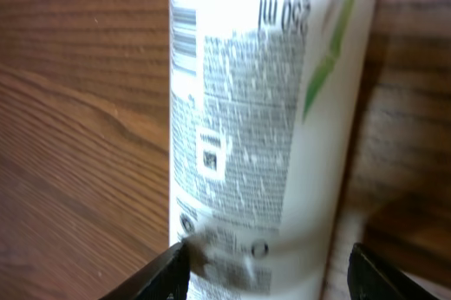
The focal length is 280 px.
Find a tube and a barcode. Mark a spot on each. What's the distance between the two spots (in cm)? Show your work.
Tube: pixel (267, 55), depth ≈ 5.9 cm
Barcode: pixel (185, 18), depth ≈ 6.2 cm
Difference in the image plane ≈ 2.1 cm
Depth difference = 6.2 − 5.9 = 0.3 cm
Total distance = √(difference in the image plane² + depth difference²) = √(2.1² + 0.3²) = 2.1 cm
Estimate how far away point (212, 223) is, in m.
0.08
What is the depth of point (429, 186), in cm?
8.7
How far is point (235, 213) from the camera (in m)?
0.08
